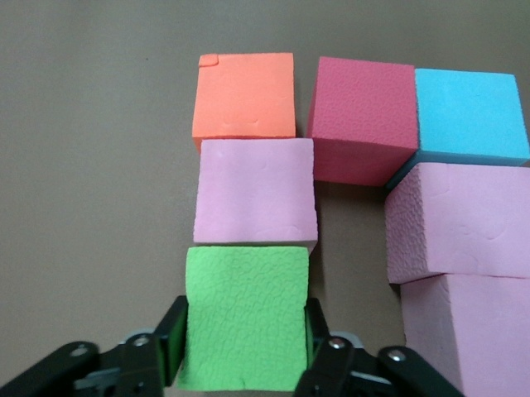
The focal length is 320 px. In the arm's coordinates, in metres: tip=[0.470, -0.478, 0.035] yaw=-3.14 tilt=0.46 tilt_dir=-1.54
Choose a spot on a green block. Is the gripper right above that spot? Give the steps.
Green block: pixel (244, 318)
Going straight down, the gripper lands at: (247, 323)
Gap right in the picture ≈ 0.000 m
Gap up in the picture ≈ 0.002 m
Picture right, in the arm's axes = (cos(yaw), sin(yaw)) = (cos(-3.14), sin(-3.14)) = (-1.000, -0.002)
Picture up, in the arm's axes = (-sin(yaw), cos(yaw)) = (0.002, -1.000)
Move = gap right * picture right + gap up * picture up = 0.000 * (-1.000, -0.002) + 0.002 * (0.002, -1.000) = (0.000, -0.002) m
New position = tip + move = (0.470, -0.478) + (0.000, -0.002) = (0.470, -0.480) m
Distance to move = sqrt(0.000^2 + (-0.002)^2) = 0.002 m
Lined up (within 0.02 m)? 0.002 < 0.02, so yes
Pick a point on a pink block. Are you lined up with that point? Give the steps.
Pink block: pixel (254, 189)
Going straight down, the gripper lands at: (247, 323)
Gap right in the picture ≈ 0.005 m
Gap up in the picture ≈ 0.066 m
Picture right, in the arm's axes = (cos(yaw), sin(yaw)) = (cos(-3.14), sin(-3.14)) = (-1.000, -0.002)
Picture up, in the arm's axes = (-sin(yaw), cos(yaw)) = (0.002, -1.000)
Move = gap right * picture right + gap up * picture up = 0.005 * (-1.000, -0.002) + 0.066 * (0.002, -1.000) = (-0.005, -0.066) m
New position = tip + move = (0.470, -0.478) + (-0.005, -0.066) = (0.465, -0.544) m
Distance to move = sqrt((-0.005)^2 + (-0.066)^2) = 0.066 m
Lined up (within 0.02 m)? 0.066 >= 0.02, so no
